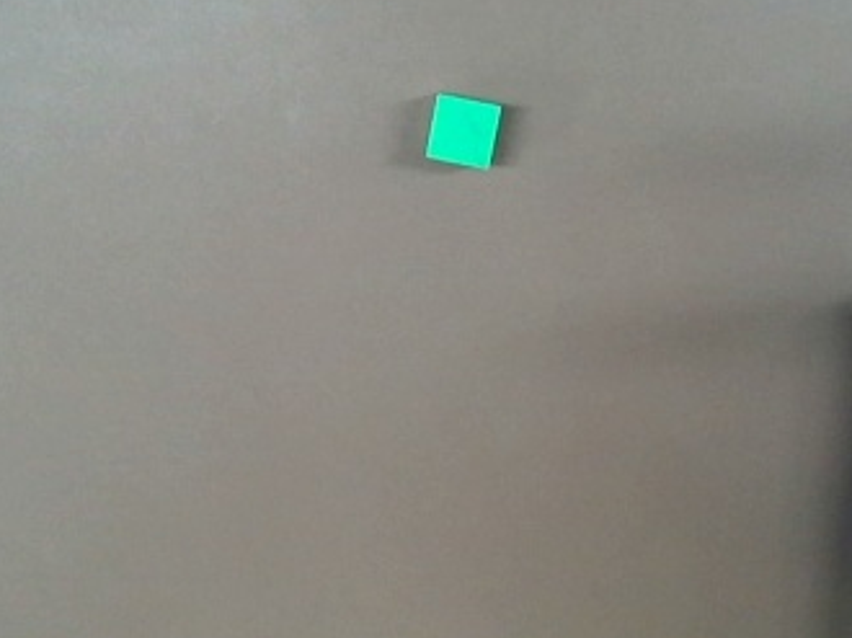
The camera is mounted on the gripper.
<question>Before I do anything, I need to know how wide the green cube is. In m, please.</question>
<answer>0.040 m.</answer>
